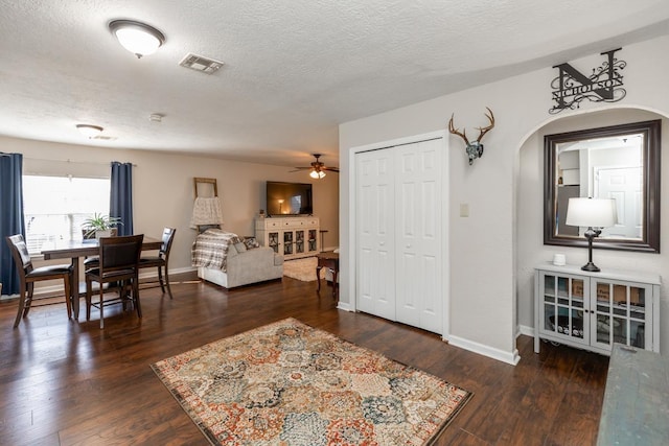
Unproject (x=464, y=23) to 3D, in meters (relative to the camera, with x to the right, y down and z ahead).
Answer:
(0.78, -1.20, 1.85)

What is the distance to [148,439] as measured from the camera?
5.73 ft

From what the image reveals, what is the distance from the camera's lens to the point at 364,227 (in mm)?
3805

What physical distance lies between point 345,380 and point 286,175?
6.55 metres

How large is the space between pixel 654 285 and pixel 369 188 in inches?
101

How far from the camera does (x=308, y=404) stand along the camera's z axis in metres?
2.04

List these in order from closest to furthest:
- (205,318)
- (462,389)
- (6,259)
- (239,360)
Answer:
(462,389)
(239,360)
(205,318)
(6,259)

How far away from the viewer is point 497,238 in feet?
8.91

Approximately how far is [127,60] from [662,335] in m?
4.55

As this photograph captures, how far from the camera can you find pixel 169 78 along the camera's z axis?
260 centimetres

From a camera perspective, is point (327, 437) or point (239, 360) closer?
point (327, 437)

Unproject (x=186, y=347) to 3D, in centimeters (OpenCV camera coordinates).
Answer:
(-139, 117, 290)

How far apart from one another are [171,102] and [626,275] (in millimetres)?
4367

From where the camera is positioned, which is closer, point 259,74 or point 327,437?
point 327,437

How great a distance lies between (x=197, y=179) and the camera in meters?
6.47

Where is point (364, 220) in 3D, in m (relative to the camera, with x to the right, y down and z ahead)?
(0.37, -0.03, 3.80)

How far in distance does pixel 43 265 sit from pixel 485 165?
650cm

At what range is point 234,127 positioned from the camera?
4.22m

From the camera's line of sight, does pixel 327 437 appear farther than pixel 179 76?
No

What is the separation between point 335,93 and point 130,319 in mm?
3498

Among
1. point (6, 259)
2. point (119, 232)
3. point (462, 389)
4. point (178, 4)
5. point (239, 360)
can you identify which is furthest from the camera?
point (119, 232)

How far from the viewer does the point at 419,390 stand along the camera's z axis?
7.22ft

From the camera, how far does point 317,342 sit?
118 inches
